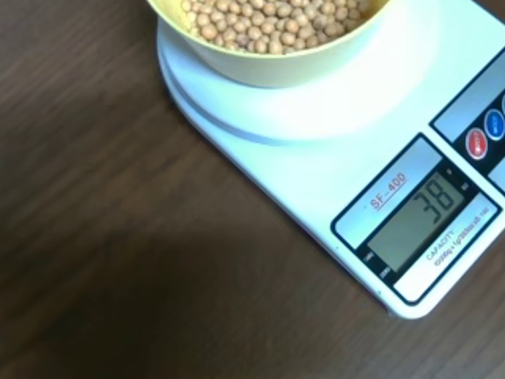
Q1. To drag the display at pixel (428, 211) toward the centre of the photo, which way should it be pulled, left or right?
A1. Left

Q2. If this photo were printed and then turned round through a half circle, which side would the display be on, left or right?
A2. Left

